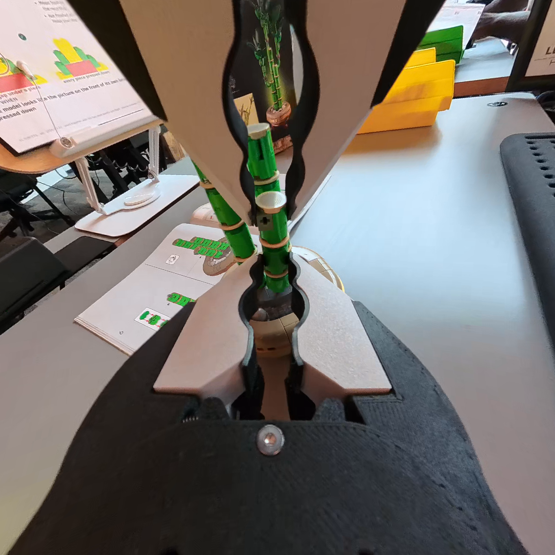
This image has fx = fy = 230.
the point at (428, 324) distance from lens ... 191 mm
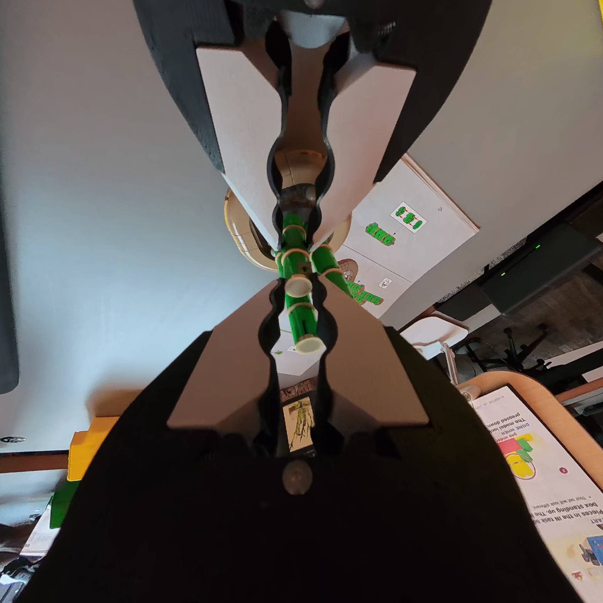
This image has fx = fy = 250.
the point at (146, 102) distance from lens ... 167 mm
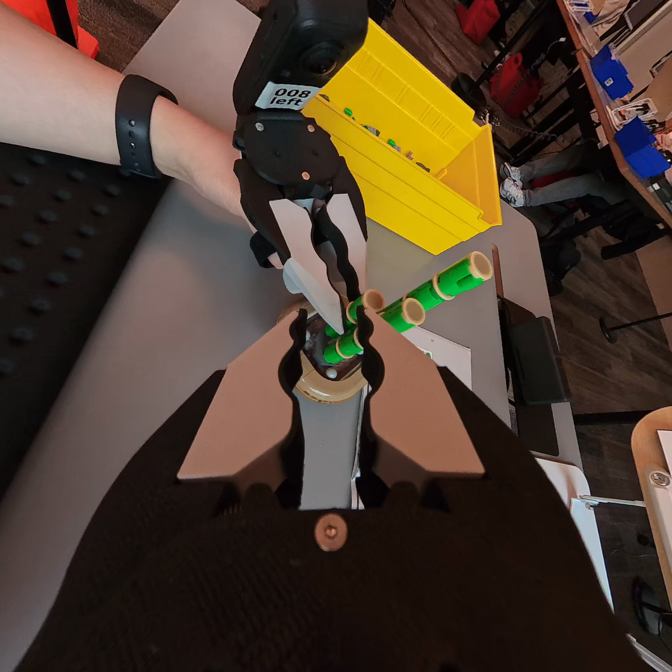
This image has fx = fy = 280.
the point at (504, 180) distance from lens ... 2302 mm
